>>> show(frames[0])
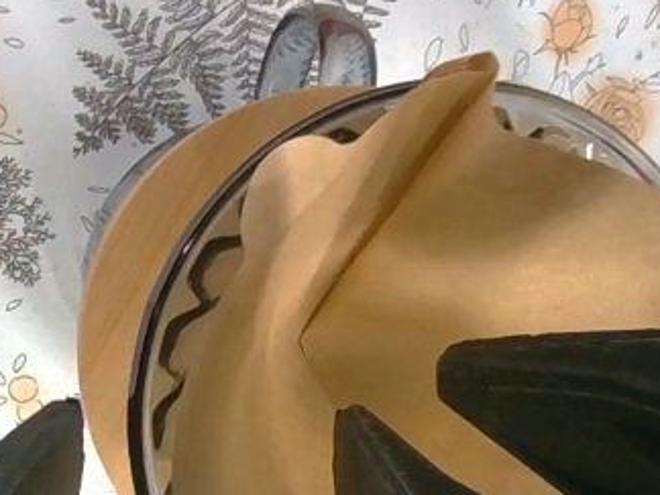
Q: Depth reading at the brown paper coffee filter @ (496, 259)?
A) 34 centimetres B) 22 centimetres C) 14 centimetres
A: C
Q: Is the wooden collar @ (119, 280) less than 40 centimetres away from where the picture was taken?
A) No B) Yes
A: B
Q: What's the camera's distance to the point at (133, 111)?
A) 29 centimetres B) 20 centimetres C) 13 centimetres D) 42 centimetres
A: A
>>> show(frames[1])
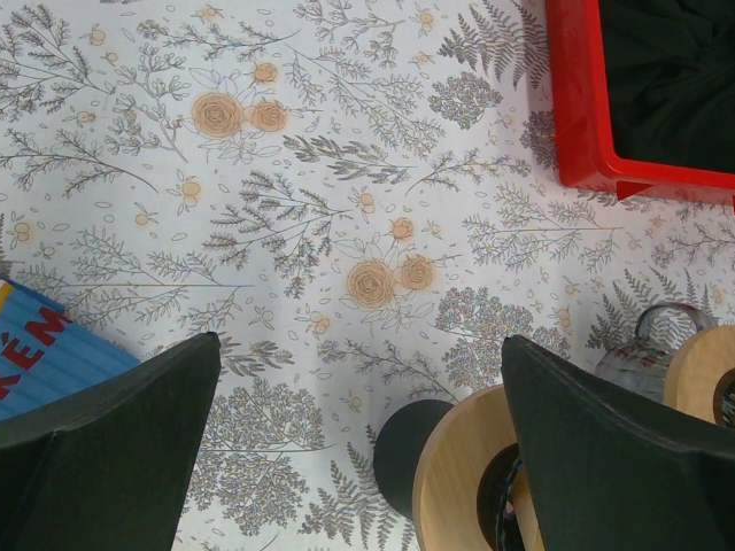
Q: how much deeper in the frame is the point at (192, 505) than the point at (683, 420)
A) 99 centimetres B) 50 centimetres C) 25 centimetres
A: C
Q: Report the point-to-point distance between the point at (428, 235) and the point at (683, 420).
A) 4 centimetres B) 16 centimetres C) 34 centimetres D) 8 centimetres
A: C
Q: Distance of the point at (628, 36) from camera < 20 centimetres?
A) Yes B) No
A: B
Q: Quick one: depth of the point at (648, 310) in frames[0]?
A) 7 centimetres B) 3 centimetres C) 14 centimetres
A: C
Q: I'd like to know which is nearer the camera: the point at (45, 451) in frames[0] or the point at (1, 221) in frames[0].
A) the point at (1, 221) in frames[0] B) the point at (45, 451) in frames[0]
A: B
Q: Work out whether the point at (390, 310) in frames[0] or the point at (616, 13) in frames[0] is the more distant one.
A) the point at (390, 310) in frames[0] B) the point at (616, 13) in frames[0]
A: B
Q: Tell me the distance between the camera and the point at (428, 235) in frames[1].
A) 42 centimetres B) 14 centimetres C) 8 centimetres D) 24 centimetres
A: A
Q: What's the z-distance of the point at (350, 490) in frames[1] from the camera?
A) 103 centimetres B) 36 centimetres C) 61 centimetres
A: B
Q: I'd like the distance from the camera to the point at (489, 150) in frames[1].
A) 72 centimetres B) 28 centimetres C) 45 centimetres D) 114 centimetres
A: C
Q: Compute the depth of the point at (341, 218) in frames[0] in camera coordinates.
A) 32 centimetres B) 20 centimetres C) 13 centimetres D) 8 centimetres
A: C
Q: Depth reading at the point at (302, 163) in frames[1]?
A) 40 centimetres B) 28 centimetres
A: A
